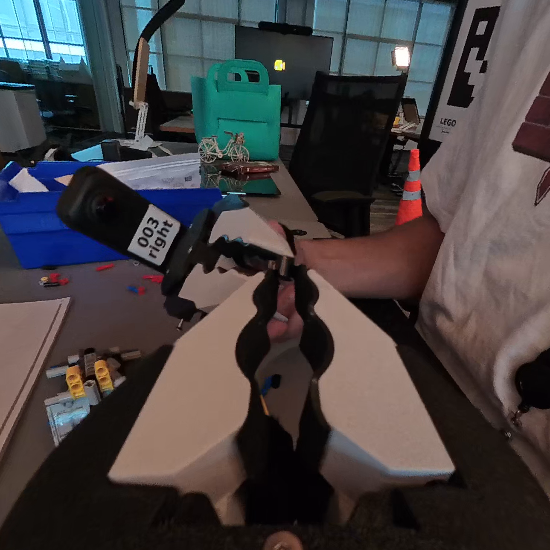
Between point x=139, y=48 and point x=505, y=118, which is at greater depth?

point x=139, y=48

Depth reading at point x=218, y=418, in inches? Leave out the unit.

2.8

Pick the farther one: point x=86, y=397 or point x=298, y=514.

point x=86, y=397

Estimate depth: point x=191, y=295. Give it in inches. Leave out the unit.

8.4

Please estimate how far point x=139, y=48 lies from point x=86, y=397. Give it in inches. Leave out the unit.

57.8

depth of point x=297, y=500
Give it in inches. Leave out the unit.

8.1

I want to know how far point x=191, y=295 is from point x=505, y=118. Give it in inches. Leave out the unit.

10.0

